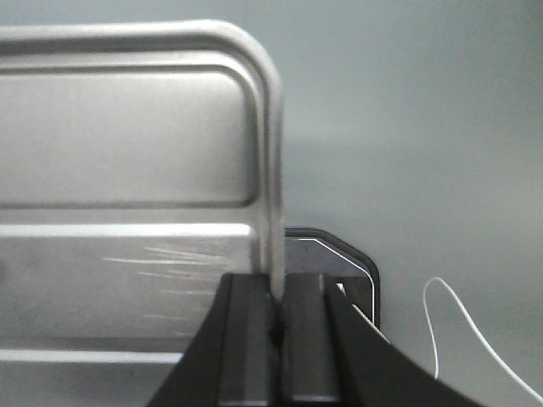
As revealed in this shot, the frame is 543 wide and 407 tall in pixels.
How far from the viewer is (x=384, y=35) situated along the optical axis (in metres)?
0.973

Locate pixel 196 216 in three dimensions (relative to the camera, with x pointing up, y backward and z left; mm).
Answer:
(-8, -120, 21)

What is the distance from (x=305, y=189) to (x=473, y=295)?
1.420 ft

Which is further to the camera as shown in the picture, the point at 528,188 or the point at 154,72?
the point at 528,188

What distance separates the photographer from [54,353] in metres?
0.141

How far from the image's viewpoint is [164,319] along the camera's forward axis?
0.128 meters

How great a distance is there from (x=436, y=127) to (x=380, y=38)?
9.48 inches

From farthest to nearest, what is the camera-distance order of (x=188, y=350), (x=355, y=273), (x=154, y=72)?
(x=355, y=273) → (x=154, y=72) → (x=188, y=350)

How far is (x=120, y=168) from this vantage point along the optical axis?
11.6 cm

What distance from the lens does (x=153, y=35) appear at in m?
0.118

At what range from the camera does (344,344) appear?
0.276ft

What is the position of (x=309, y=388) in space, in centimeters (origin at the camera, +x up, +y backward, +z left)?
(-3.9, -8.2, -0.7)

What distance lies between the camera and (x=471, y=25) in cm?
96.2

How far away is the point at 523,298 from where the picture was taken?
100.3cm

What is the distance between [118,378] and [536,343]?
3.674 ft

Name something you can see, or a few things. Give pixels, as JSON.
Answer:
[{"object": "thin white cable", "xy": [467, 318]}]

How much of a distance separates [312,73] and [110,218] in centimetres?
90.6

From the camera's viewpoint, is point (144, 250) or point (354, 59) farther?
point (354, 59)
